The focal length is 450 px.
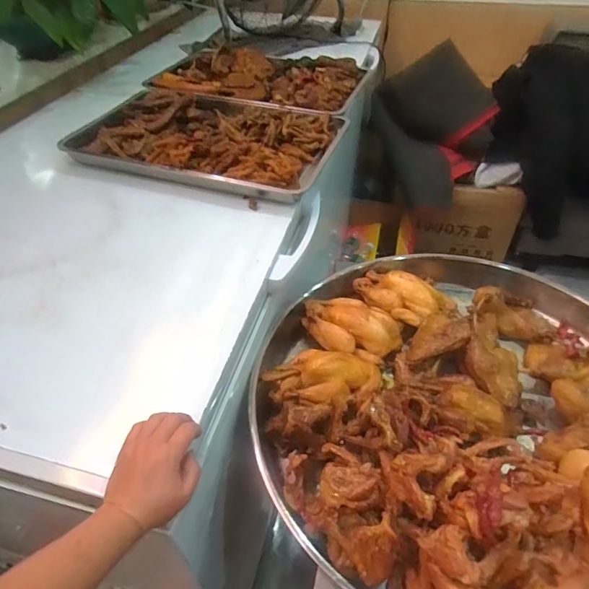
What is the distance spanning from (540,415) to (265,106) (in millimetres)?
928

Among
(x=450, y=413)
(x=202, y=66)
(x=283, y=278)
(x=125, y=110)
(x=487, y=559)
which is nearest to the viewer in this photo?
(x=487, y=559)

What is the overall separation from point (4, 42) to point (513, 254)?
2.09 meters

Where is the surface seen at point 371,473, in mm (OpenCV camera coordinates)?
(96, 224, 563)

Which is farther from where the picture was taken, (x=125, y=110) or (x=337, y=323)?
(x=125, y=110)

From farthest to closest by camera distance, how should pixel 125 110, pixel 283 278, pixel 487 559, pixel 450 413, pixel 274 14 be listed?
pixel 274 14
pixel 125 110
pixel 283 278
pixel 450 413
pixel 487 559

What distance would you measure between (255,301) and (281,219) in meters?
0.22

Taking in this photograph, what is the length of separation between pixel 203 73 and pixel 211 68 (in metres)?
0.05

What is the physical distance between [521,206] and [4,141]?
1.90m

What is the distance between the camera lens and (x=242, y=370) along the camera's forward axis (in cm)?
71.9

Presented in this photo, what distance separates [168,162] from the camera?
97.0cm

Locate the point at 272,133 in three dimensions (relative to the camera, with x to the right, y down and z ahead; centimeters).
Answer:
(-5.2, -38.1, 106.3)

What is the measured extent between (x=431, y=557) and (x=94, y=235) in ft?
2.45

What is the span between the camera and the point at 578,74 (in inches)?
68.15

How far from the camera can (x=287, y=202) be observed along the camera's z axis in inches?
35.67

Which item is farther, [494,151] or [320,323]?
[494,151]

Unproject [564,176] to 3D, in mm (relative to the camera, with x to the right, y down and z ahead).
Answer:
(1067, -466, 1770)

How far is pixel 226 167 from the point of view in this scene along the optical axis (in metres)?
0.95

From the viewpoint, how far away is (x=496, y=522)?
0.48 m

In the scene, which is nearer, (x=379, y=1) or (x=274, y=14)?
(x=274, y=14)

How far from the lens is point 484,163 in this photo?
6.267 feet

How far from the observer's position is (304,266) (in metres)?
1.75

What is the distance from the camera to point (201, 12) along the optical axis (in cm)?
226.6
